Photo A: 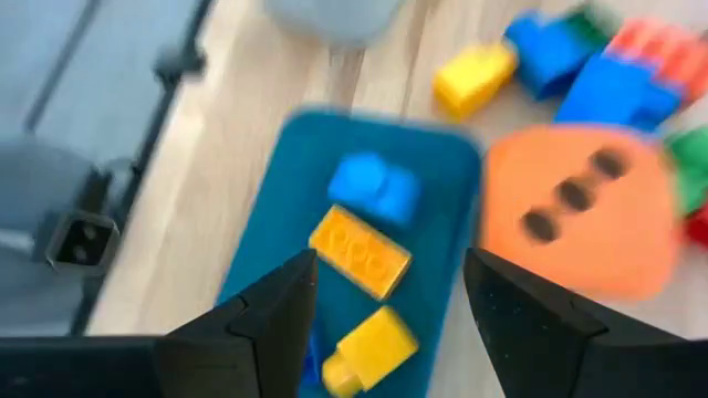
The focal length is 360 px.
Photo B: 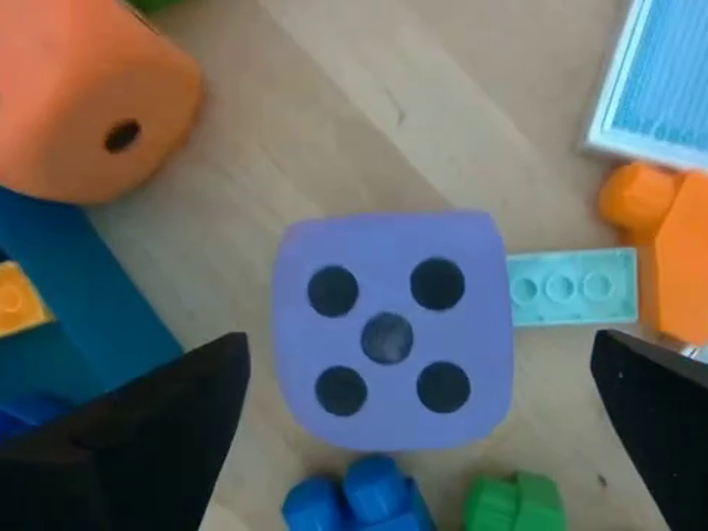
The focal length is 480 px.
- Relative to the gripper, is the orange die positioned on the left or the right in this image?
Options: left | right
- left
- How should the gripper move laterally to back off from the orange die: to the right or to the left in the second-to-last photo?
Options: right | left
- left
